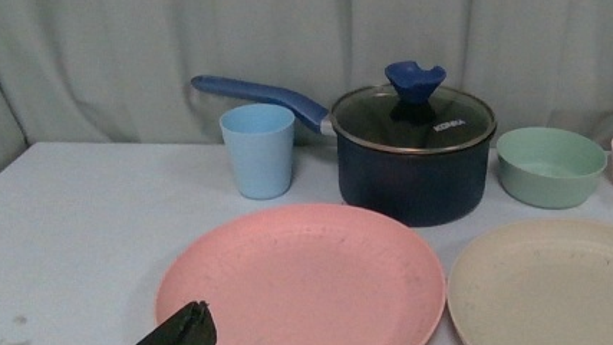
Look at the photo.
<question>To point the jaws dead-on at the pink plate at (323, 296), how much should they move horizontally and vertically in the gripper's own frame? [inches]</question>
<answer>left by 2.3 inches, down by 10.0 inches</answer>
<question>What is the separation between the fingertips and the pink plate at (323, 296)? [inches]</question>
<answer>15.5 inches</answer>
